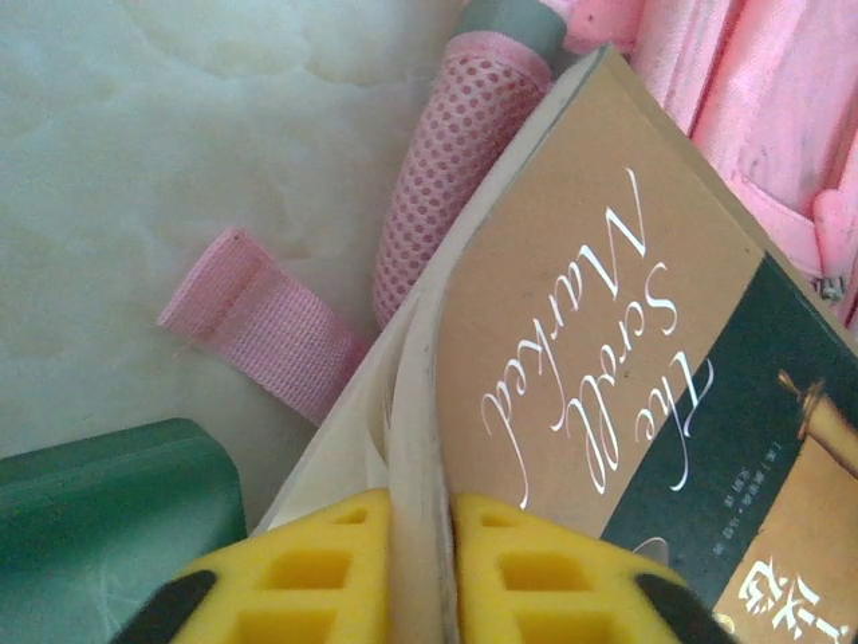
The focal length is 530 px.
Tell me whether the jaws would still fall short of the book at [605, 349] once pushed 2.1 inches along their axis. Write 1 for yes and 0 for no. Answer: 0
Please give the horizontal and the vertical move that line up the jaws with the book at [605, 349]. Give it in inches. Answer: 1.5 inches to the right; 0.7 inches up
